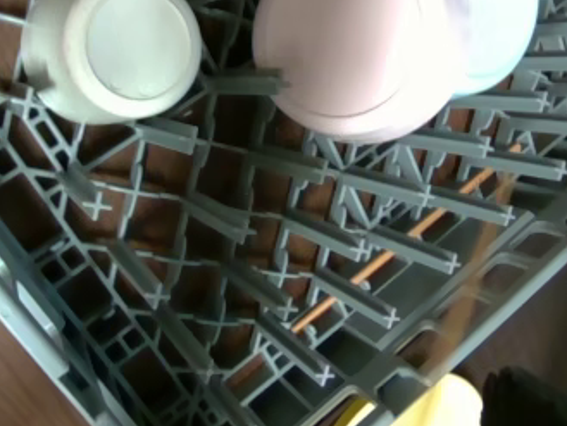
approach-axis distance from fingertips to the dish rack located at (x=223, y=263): 24.7 cm.
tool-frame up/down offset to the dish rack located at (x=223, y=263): Down: 12.9 cm.
